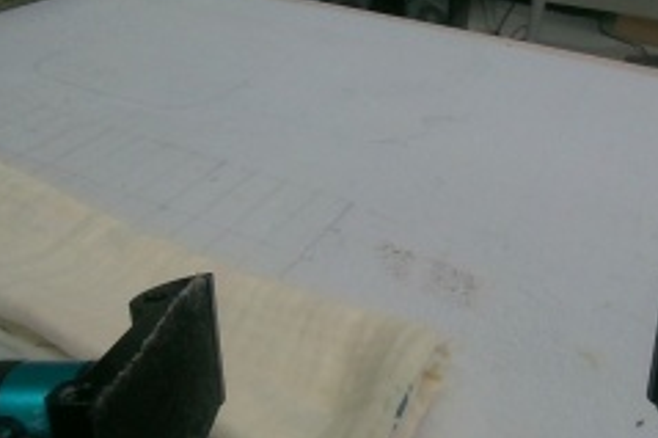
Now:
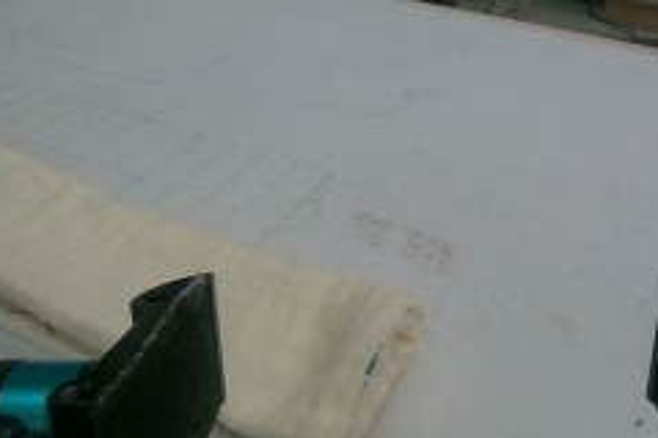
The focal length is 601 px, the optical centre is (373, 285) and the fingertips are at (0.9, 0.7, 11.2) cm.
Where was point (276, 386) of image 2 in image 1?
[305, 427]
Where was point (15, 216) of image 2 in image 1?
[42, 247]
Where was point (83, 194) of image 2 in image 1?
[109, 224]
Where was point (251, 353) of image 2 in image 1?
[279, 392]
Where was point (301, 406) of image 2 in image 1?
out of view
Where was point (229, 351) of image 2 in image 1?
[255, 386]
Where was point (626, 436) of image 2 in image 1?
out of view
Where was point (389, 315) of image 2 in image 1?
[418, 353]
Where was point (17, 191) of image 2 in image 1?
[45, 221]
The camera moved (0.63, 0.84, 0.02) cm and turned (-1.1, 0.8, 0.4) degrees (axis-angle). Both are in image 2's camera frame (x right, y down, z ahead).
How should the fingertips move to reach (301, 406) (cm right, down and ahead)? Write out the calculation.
Same point in image 1: out of view, so can't triangulate
Depth ≈ 17.3 cm
Right of the camera = (x - centre x) × depth / focal length = (301 - 373) × 17.3 / 601 = -2.1 cm
Down from the camera = (y - centre y) × depth / focal length = (406 - 285) × 17.3 / 601 = 3.5 cm
From the fingertips = (right, down, depth) - fingertips = (-2.1, 3.5, 17.3) - (0.9, 0.7, 11.2) = (-3.0, 2.8, 6.1) cm
Would closing now pinch that exact spot? no
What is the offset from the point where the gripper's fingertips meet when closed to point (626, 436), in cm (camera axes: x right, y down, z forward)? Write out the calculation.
Same point in image 1: out of view, so can't triangulate
Depth ≈ 18.9 cm
Right of the camera = (x - centre x) × depth / focal length = (626 - 373) × 18.9 / 601 = 8.0 cm
Down from the camera = (y - centre y) × depth / focal length = (436 - 285) × 18.9 / 601 = 4.7 cm
From the fingertips = (right, down, depth) - fingertips = (8.0, 4.7, 18.9) - (0.9, 0.7, 11.2) = (7.1, 4.0, 7.7) cm
Would closing now pinch that exact spot? no
